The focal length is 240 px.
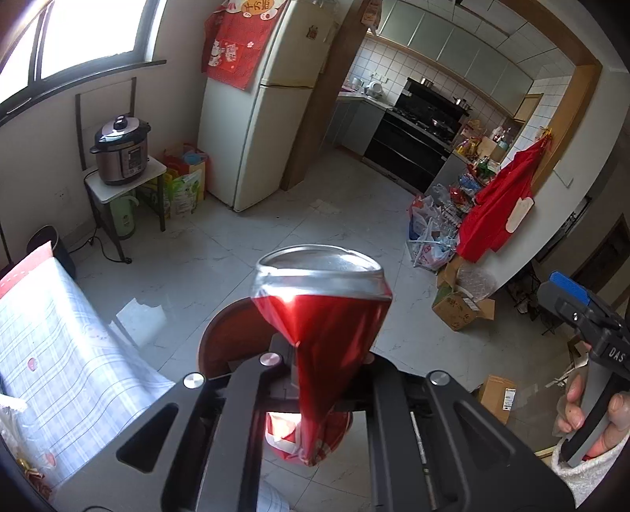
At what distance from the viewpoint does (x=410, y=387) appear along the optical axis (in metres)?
0.07

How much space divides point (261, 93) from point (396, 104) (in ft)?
8.00

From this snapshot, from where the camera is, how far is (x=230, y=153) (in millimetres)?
1294

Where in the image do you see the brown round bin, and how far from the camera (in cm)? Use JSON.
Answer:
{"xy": [225, 335], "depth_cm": 40.1}

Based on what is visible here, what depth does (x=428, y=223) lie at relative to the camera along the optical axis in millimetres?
1925

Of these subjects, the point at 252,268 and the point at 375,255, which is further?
the point at 375,255

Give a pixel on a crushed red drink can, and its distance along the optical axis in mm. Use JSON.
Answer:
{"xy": [323, 327], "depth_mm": 65}

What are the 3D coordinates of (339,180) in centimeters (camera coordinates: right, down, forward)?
(23.6, -72.3, 237.4)

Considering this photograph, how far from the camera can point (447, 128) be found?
2380mm

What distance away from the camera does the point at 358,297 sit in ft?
0.22

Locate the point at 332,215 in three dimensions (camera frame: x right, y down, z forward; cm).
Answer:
(13.4, -29.7, 193.5)

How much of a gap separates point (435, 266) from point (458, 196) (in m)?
0.88

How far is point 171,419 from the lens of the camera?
0.05 metres

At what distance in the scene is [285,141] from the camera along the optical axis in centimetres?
149.2

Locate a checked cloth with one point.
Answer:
[59,347]

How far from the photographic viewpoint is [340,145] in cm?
296.1

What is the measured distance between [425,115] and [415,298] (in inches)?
93.48

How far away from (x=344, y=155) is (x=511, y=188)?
83.89 inches

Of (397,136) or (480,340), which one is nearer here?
(480,340)

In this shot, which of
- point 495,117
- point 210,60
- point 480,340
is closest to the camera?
point 210,60
